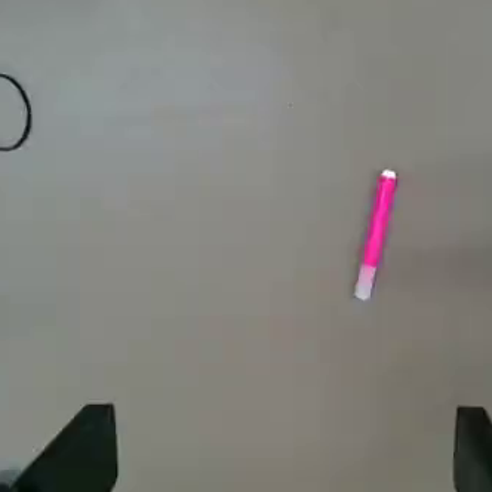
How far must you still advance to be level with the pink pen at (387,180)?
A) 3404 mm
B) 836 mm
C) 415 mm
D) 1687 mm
C
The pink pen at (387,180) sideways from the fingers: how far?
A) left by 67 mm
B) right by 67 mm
B
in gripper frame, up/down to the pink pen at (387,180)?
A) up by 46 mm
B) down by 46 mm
A
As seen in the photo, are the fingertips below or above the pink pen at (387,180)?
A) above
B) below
B
